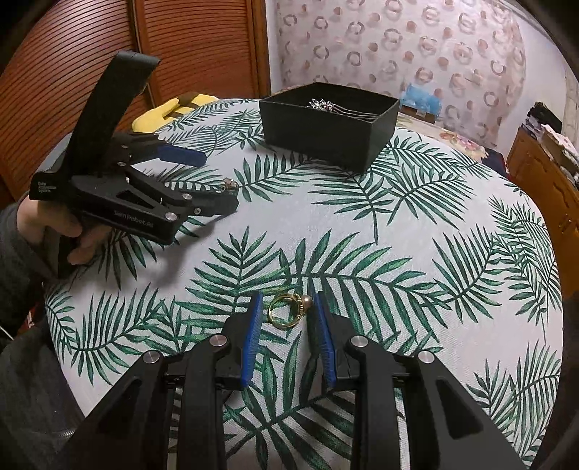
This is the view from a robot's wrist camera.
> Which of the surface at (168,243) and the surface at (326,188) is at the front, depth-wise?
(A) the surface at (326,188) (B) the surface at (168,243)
B
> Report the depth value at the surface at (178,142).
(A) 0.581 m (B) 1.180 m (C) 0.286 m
C
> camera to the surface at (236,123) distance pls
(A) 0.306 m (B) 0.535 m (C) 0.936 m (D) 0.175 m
A
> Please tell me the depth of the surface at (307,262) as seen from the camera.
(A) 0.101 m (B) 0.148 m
B
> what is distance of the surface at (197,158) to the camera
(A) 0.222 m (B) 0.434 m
A
